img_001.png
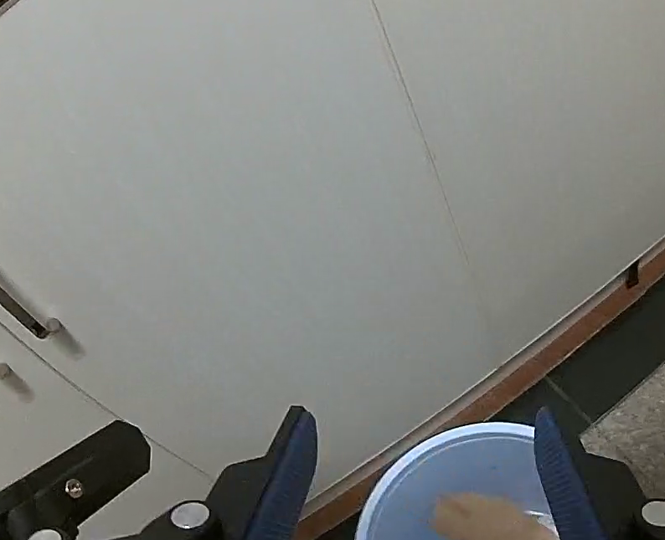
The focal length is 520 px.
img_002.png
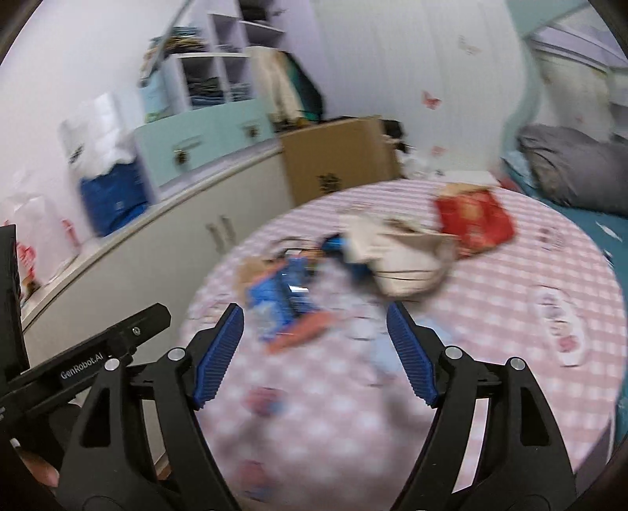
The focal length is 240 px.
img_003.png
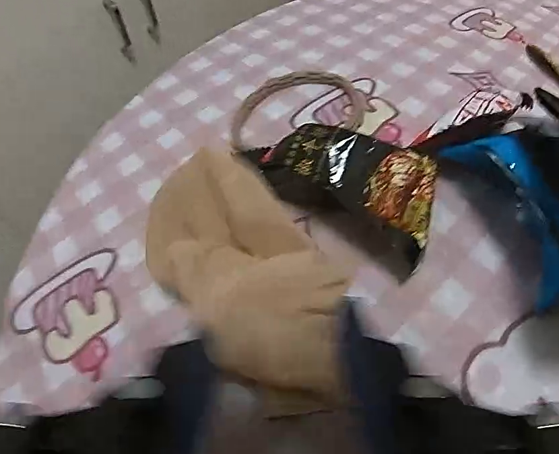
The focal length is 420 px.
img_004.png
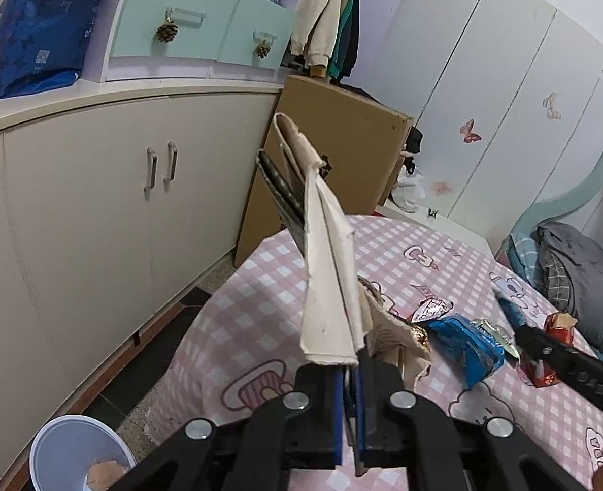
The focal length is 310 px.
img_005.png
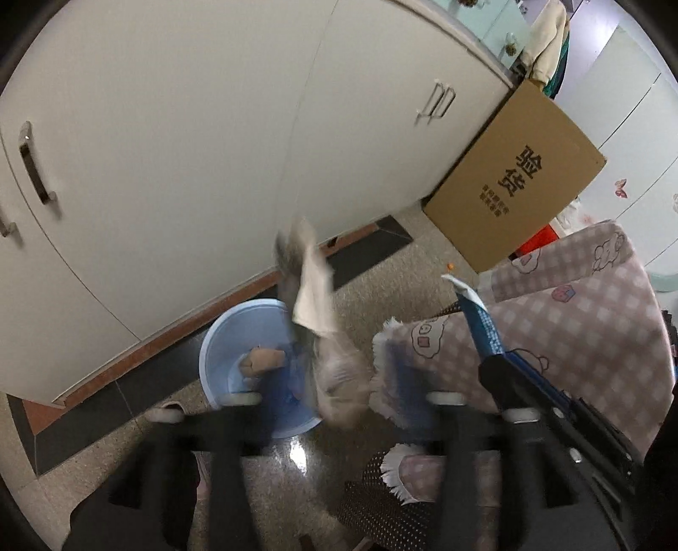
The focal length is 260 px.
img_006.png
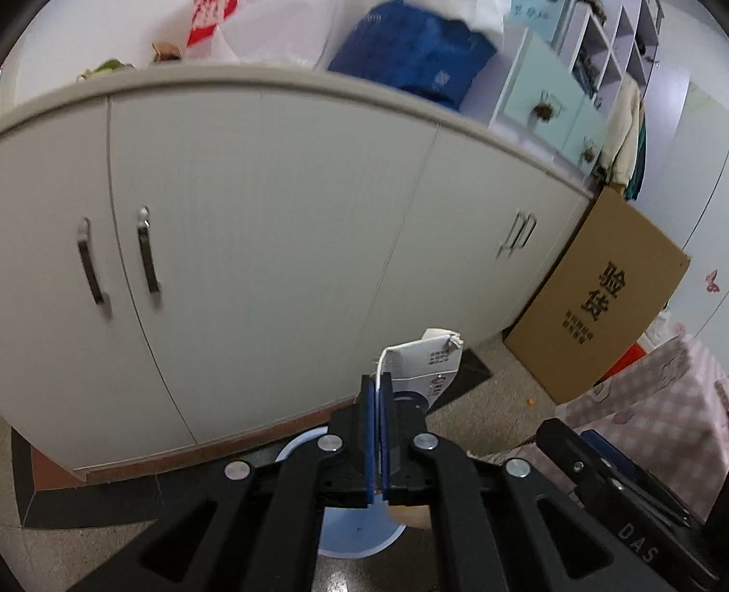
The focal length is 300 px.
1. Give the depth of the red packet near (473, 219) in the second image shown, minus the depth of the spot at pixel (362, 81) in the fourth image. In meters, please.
-1.220 m
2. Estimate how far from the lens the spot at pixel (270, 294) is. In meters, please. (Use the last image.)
around 0.394 m
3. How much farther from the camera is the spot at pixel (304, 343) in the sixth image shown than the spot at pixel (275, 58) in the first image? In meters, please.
0.164 m
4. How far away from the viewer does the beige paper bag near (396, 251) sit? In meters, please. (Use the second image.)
around 0.216 m
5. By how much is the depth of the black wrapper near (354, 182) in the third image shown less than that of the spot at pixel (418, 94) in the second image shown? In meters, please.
1.137 m
